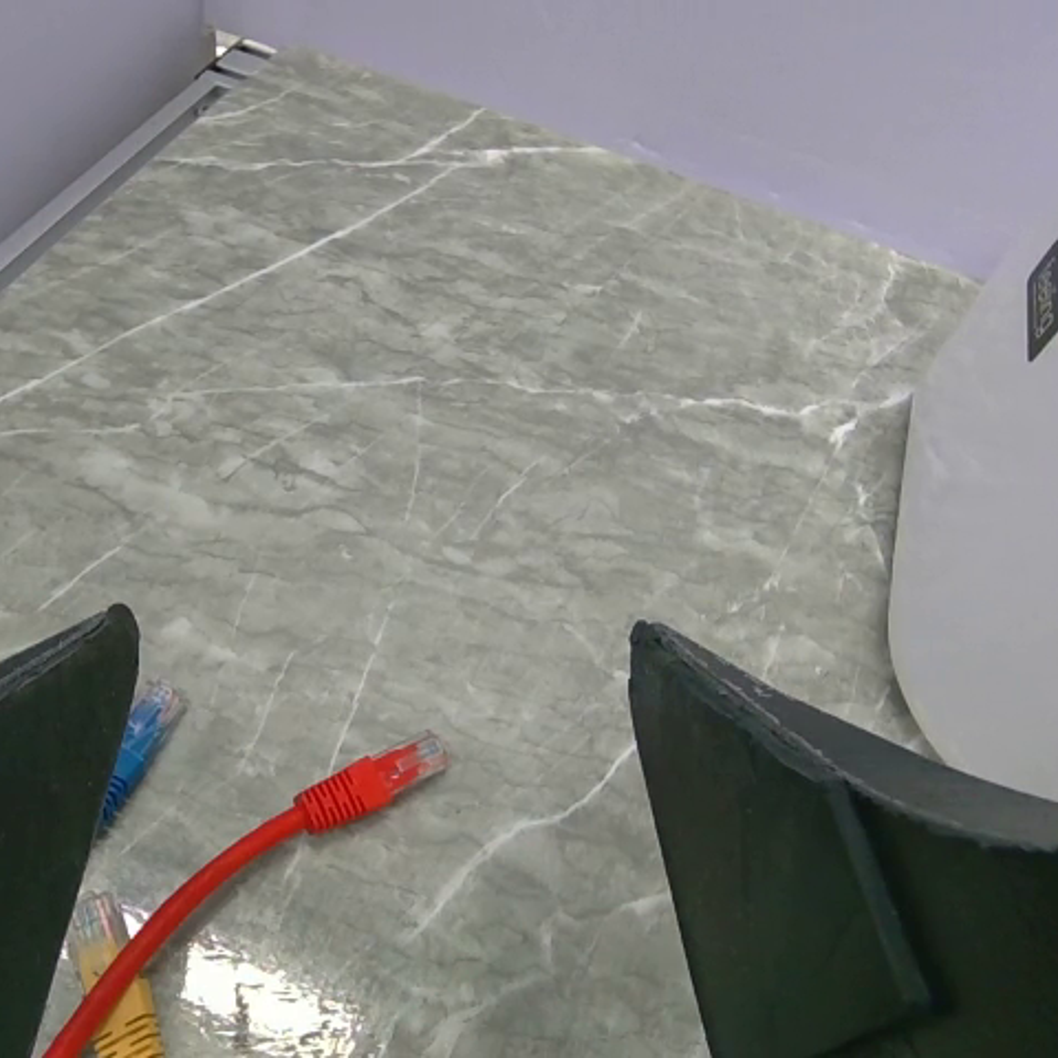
If the red plug located at (x=364, y=787) is pushed straight away from the yellow plug located at (x=95, y=948), which way does the red plug located at (x=364, y=787) slide in the image, left or right? Right.
A vertical partition drawn in the image halfway between the yellow plug located at (x=95, y=948) and the red plug located at (x=364, y=787) splits the picture in two. Which part holds the red plug located at (x=364, y=787): right or left? Right.
Cropping in from just one edge, from which edge, top or bottom, would the yellow plug located at (x=95, y=948) survive longer than the red plug located at (x=364, y=787)? Top.
